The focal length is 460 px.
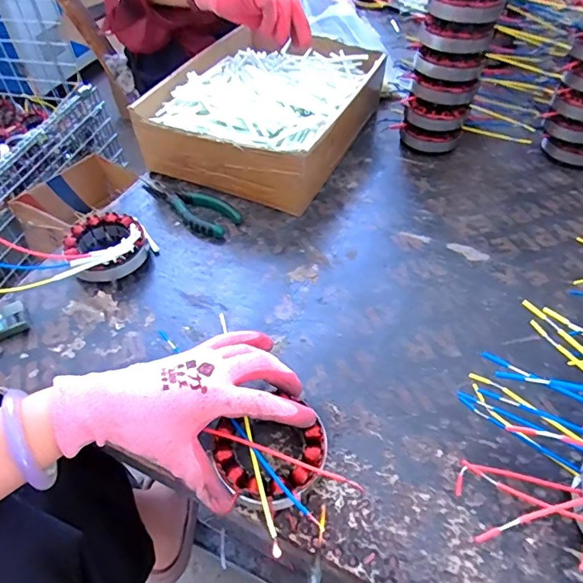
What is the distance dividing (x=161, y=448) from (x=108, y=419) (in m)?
0.042

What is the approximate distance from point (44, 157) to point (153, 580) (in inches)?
38.69

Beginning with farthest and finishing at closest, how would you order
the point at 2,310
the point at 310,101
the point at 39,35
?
the point at 39,35 > the point at 310,101 > the point at 2,310

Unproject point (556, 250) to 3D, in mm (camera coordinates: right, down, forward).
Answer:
(309, -48, 535)

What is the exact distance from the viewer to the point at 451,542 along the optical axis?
33.0 centimetres

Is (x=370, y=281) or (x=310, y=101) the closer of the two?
(x=370, y=281)

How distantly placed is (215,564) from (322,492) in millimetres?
581

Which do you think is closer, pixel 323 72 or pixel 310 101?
pixel 310 101

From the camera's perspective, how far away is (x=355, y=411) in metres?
0.400

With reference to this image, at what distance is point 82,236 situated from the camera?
1.651 feet

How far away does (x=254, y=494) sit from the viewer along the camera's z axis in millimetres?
325

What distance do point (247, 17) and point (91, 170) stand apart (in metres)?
0.675

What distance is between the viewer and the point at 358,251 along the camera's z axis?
534 mm

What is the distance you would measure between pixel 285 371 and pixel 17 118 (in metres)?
1.309

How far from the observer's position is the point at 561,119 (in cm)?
62.0

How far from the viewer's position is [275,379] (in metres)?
0.357

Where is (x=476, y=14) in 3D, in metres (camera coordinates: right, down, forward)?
(0.213, -0.319, 0.529)

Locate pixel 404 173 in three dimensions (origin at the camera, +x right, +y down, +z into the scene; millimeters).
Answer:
(156, -163, 633)

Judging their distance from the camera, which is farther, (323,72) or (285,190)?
(323,72)

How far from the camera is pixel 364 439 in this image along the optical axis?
1.257ft

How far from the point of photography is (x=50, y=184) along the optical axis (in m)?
1.073

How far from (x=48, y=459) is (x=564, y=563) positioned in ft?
1.180

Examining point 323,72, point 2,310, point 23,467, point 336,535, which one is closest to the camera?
point 23,467
